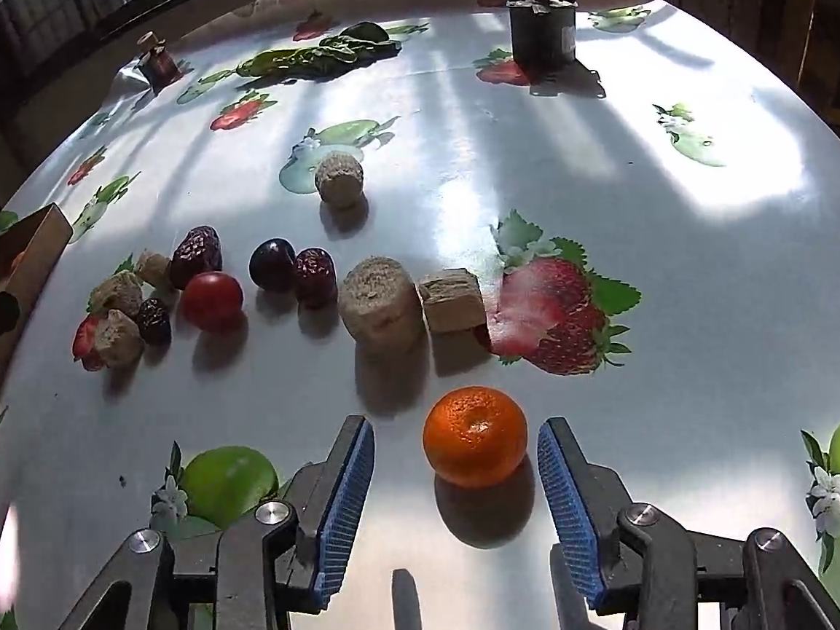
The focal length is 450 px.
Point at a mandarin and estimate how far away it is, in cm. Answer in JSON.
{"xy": [475, 436], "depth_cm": 12.8}
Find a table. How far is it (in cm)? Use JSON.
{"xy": [715, 274], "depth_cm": 18.2}
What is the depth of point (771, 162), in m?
0.205
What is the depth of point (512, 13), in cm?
31.7
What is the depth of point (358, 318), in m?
0.162
